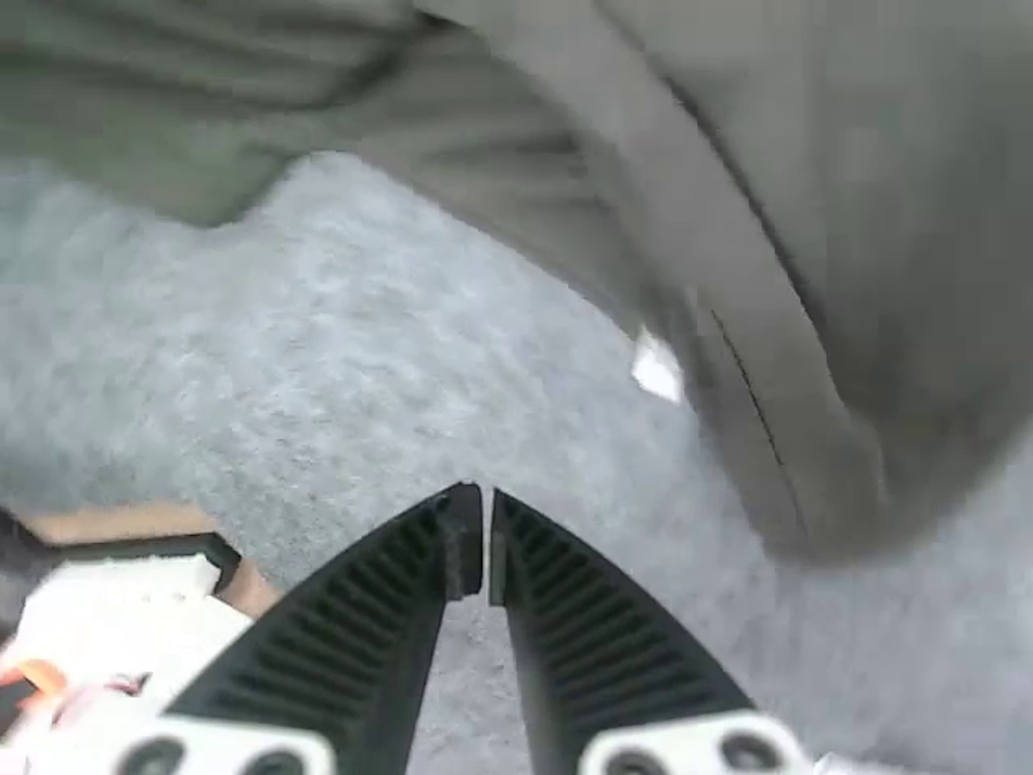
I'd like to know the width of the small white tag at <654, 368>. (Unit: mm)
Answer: Close to 15mm.
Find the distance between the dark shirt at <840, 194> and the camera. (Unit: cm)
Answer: 20.3cm from the camera.
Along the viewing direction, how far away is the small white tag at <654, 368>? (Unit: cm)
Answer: Roughly 22.4cm from the viewpoint.
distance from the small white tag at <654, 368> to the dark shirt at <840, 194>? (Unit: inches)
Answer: roughly 2.8in
